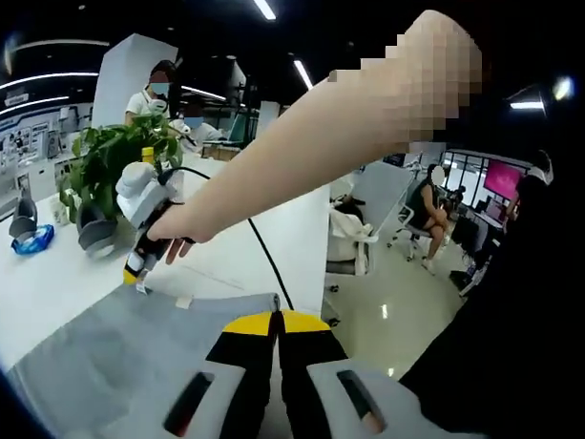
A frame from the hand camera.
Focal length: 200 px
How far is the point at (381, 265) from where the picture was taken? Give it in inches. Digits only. 79.5
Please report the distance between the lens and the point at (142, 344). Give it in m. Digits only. 0.167
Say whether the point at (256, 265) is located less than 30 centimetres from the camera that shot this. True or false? false
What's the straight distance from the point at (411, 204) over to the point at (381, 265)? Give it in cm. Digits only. 89.7
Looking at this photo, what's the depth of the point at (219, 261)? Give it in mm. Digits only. 391
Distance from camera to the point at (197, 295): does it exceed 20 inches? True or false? false
